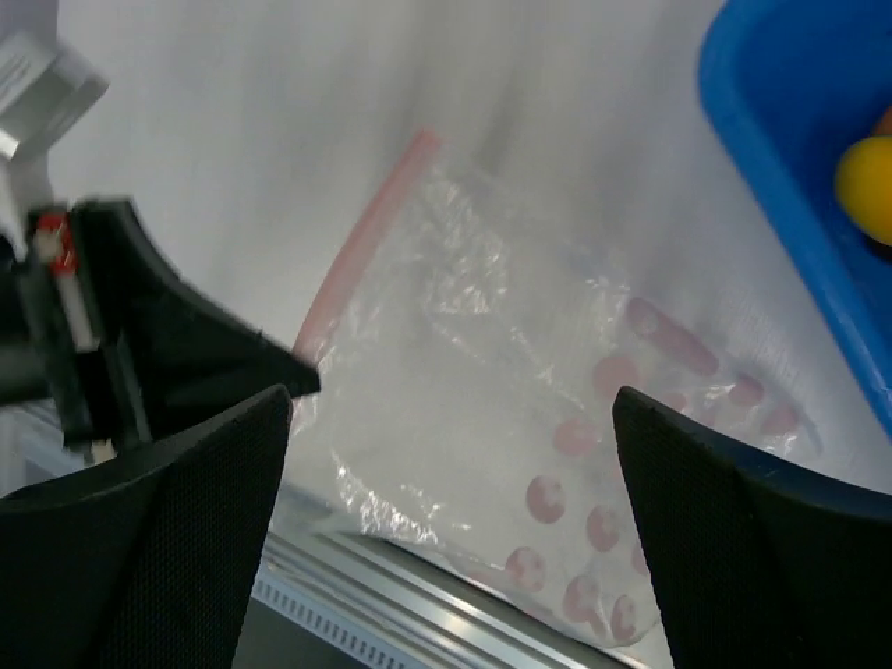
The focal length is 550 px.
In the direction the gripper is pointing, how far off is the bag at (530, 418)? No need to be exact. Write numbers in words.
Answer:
Fifteen centimetres
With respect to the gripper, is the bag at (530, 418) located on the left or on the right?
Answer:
Right
